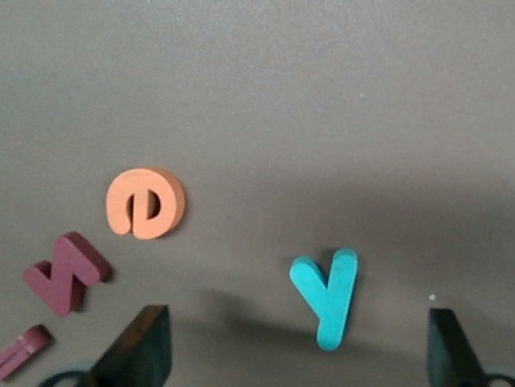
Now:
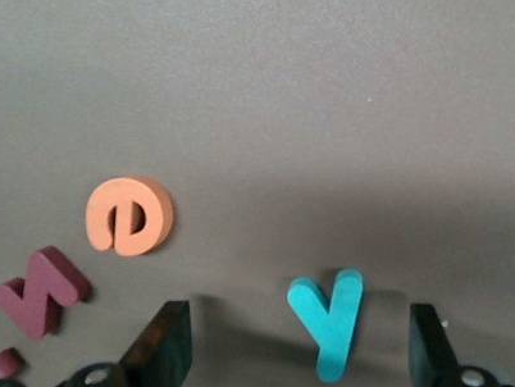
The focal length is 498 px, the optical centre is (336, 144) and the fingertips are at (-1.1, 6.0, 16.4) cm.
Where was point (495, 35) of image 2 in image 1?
[475, 35]
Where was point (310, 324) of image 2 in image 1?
[310, 299]
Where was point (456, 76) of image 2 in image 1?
[440, 72]
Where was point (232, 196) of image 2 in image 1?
[238, 184]
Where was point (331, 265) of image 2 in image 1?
[329, 245]
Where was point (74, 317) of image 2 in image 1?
[96, 296]
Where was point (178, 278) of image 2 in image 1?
[190, 259]
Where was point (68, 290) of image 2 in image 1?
[91, 271]
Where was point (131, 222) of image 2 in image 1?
[147, 208]
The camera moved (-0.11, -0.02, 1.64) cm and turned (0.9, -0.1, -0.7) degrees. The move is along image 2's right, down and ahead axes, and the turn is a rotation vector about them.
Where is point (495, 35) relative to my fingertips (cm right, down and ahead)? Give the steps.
Match in image 1: (475, 35)
Lens distortion: small
Corrected for the turn = (475, 35) rotated by (-0.9, 0.1, 0.7) degrees = (477, 45)
Parallax in x = 477 - 495 = -18 px
Pixels from centre = 477 - 336 = 141 px
Depth = (focal length * move right - pixels from centre * move ahead) / parallax = (498 * (-0.11) - 141 * 1.64) / (-18) = (-54.78 - 231.24) / (-18) = -286.02 / (-18) = 15.9 cm
Right of the camera = (x - centre x) * depth / focal length = (495 - 336) * 15.9 / 498 = 5.1 cm
Down from the camera = (y - centre y) * depth / focal length = (35 - 144) * 15.9 / 498 = -3.5 cm
From the fingertips = (right, down, depth) - fingertips = (5.1, -3.5, 15.9) - (-1.1, 6.0, 16.4) = (6.2, -9.5, -0.5) cm
Between the fingers? no
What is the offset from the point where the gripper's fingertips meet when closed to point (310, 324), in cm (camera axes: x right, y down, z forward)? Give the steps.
Match in image 1: (310, 299)
Lens distortion: small
Corrected for the turn = (310, 299) rotated by (-0.9, 0.1, 0.7) degrees = (309, 307)
Parallax in y = 307 - 324 = -17 px
Pixels from centre = 307 - 144 = 163 px
Depth = (focal length * move down - pixels from centre * move ahead) / parallax = (498 * (-0.02) - 163 * 1.64) / (-17) = (-9.96 - 267.32) / (-17) = -277.28 / (-17) = 16.3 cm
Right of the camera = (x - centre x) * depth / focal length = (310 - 336) * 16.3 / 498 = -0.9 cm
Down from the camera = (y - centre y) * depth / focal length = (324 - 144) * 16.3 / 498 = 5.9 cm
From the fingertips = (right, down, depth) - fingertips = (-0.9, 5.9, 16.3) - (-1.1, 6.0, 16.4) = (0.2, -0.1, -0.1) cm
Between the fingers? yes
